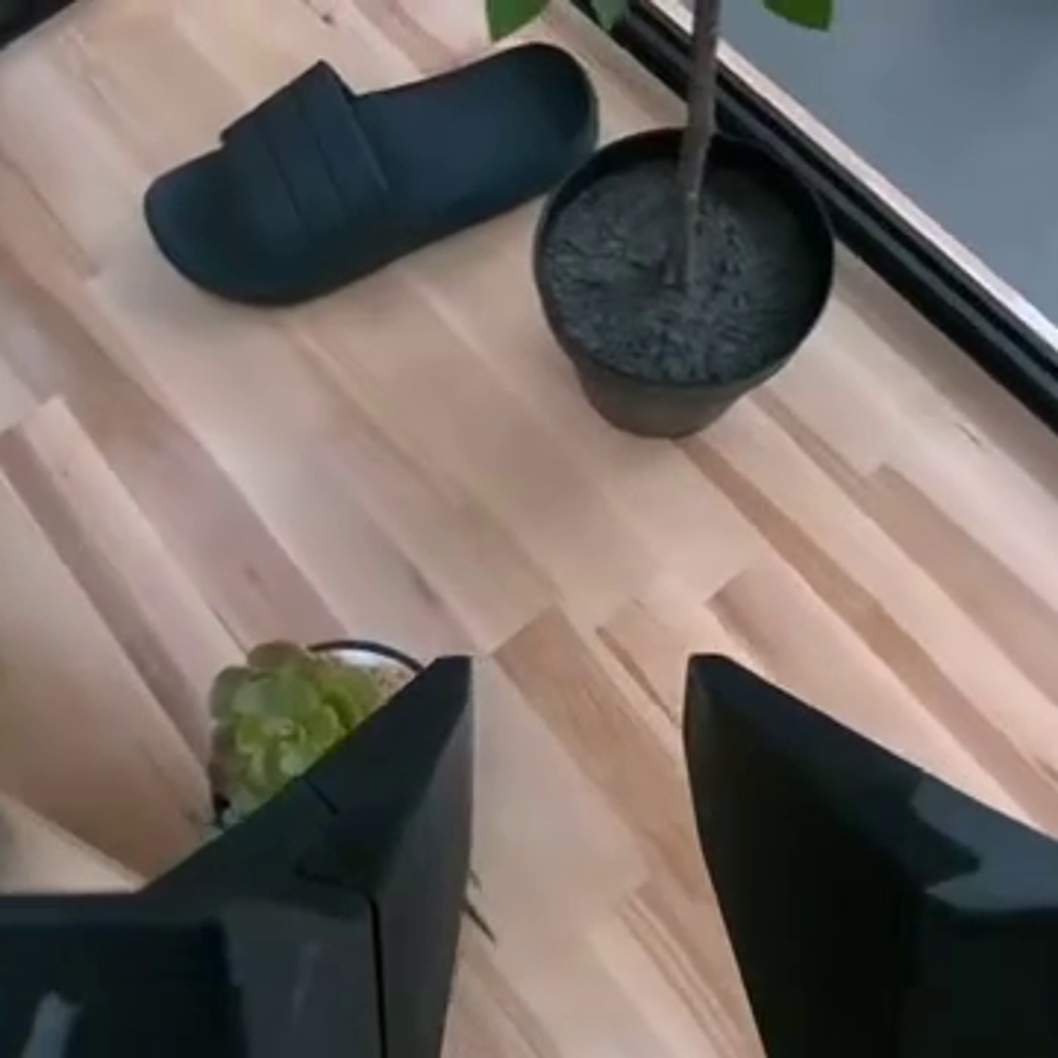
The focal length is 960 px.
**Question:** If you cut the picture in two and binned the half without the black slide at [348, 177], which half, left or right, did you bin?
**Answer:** right

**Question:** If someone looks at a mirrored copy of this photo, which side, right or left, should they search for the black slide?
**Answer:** right

